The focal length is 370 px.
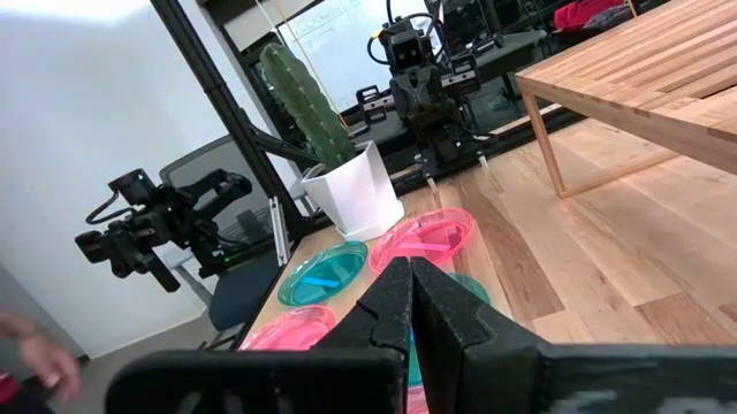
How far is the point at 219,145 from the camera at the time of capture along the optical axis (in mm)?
1787

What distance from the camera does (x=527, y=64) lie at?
1.01 meters

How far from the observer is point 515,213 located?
1.651ft

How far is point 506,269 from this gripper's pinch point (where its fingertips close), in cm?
32.9

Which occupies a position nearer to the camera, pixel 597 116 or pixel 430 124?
pixel 597 116

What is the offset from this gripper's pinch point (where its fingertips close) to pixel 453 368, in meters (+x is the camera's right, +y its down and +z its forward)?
(0.003, 0.010, -0.045)

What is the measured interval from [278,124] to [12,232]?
226.4 centimetres

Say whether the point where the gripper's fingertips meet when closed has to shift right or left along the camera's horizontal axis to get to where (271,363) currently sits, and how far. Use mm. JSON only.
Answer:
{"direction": "left", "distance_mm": 20}

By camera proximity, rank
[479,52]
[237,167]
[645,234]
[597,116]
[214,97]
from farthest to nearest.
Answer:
[237,167] → [479,52] → [214,97] → [645,234] → [597,116]

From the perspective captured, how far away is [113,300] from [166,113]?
162.1 centimetres

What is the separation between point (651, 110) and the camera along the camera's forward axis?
183mm

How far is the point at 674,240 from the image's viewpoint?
13.01 inches

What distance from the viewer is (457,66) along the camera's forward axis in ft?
1.84

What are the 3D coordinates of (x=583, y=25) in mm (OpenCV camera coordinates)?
(1319, -1158, 2350)

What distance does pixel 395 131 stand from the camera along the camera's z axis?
3.642 ft

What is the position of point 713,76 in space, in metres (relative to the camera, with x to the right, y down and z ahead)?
(0.170, -0.066, 0.186)

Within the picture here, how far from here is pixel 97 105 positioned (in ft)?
8.62

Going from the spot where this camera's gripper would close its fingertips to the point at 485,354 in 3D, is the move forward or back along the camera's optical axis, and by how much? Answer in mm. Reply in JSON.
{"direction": "back", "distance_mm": 54}

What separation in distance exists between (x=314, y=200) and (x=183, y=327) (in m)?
3.02

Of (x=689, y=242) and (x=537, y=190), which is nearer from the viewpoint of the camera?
(x=689, y=242)

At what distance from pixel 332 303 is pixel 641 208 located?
386 mm

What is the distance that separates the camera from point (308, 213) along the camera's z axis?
0.87 m

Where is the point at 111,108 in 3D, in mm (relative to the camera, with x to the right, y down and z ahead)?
(-1906, -713, 2655)

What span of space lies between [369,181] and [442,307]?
54.8 cm

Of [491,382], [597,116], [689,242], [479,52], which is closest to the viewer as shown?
[491,382]

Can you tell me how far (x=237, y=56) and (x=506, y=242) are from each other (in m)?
3.82

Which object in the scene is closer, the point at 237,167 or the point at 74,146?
the point at 237,167
